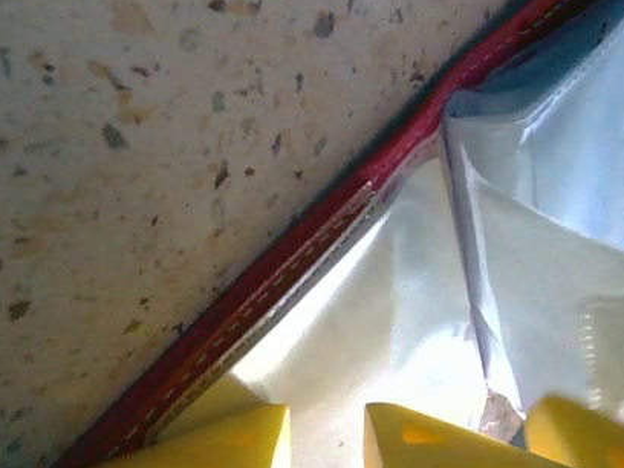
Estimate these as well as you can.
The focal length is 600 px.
The spot at (48, 467) is how far from the camera? A rough figure will do. Spell it out.
seven centimetres
The spot at (536, 300) is how far from the camera? A rough figure will do. Spell it out.
eleven centimetres
The spot at (363, 321) is how far from the camera? A rough figure will do. Spell it out.
ten centimetres
The spot at (213, 146) is how far from the camera? A rough figure will do. Spell it out.
seven centimetres
The spot at (60, 378) is how far from the camera? A rough figure will do. Spell it out.
seven centimetres
